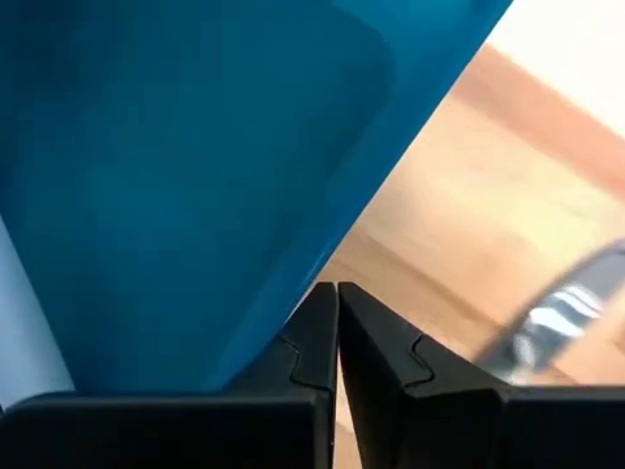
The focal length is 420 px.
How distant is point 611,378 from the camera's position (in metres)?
0.144

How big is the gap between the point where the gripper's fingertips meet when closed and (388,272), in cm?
3.9

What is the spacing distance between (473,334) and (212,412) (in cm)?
12.8

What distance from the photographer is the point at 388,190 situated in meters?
0.142

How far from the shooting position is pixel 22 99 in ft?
0.460

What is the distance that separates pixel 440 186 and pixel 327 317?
7.7cm

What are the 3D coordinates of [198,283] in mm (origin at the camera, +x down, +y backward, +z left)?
(17, -148, 40)

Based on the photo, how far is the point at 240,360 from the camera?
5.88 inches

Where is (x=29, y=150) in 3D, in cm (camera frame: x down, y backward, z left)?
(-2.9, -14.2, 9.7)

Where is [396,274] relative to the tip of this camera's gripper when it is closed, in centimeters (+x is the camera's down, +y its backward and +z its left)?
(-0.5, -3.4, -2.0)

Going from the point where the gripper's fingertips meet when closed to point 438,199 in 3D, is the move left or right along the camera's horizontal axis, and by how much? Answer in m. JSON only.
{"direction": "right", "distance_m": 0.033}

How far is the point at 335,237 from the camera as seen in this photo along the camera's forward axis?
0.473ft

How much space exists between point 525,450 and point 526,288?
11.9 centimetres

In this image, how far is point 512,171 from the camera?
0.140 meters

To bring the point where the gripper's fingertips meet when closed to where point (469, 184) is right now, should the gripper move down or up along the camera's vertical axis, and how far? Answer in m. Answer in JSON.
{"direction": "up", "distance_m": 0.035}

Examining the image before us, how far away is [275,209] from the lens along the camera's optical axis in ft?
0.477

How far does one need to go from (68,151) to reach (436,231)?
128 millimetres

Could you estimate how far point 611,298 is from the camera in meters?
0.142

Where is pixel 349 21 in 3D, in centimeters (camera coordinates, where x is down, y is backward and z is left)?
(-6.8, -13.6, -1.2)

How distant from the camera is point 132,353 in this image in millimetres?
149

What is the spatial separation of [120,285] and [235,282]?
4.1 centimetres

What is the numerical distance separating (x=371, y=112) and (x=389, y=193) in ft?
0.089
